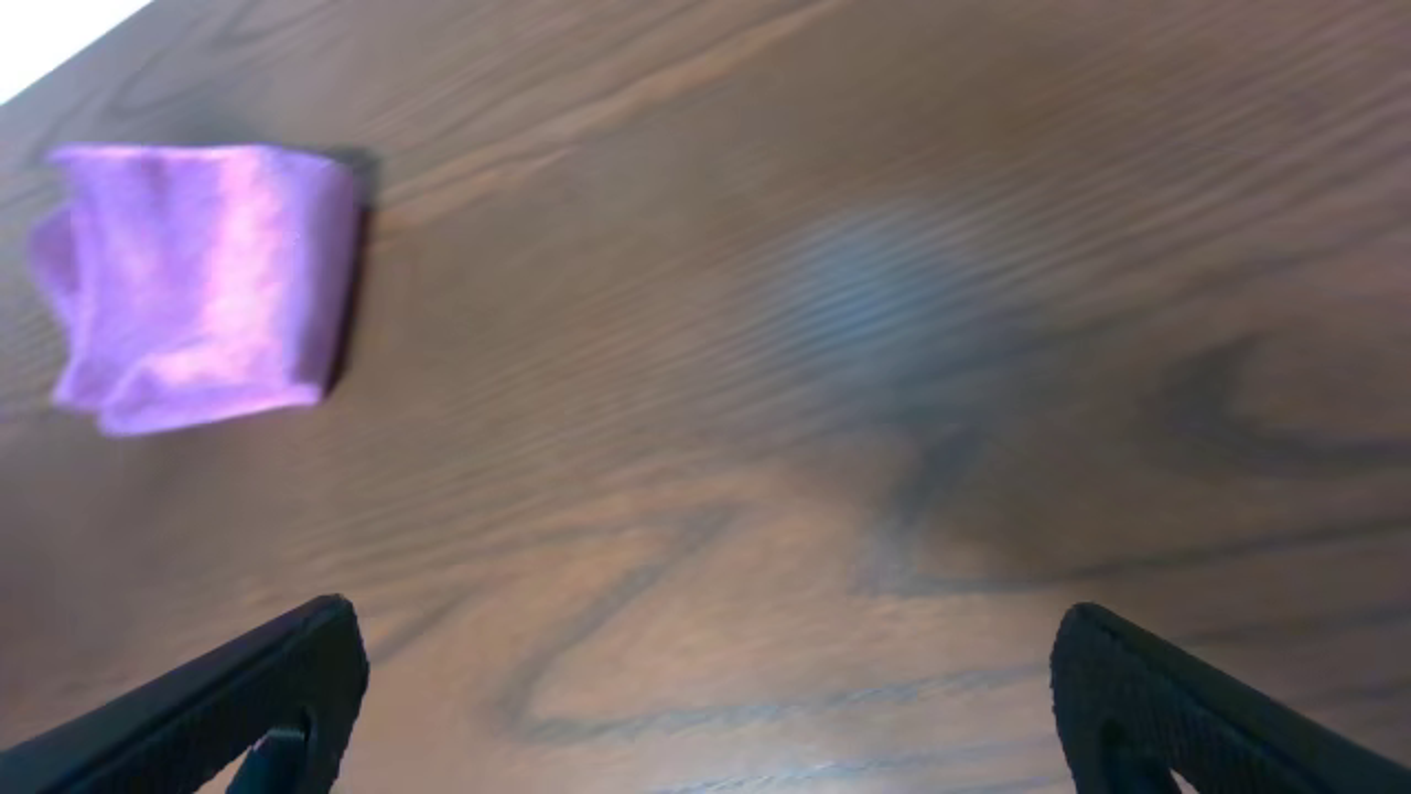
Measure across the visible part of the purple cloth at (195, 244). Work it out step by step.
True span ≈ 13.2 cm
Endpoints: (195, 148), (195, 424)
Span in the image = 424 - 148 = 276 px
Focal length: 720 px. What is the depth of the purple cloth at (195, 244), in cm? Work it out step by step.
Depth = focal length × true span / span in the image = 720 × 13.2 / 276 = 34.4 cm
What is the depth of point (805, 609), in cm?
22.0
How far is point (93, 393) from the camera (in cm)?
34.4
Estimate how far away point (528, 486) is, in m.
0.272
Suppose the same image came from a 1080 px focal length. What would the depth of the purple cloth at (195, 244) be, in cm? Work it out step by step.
Depth = focal length × true span / span in the image = 1080 × 13.2 / 276 = 51.7 cm
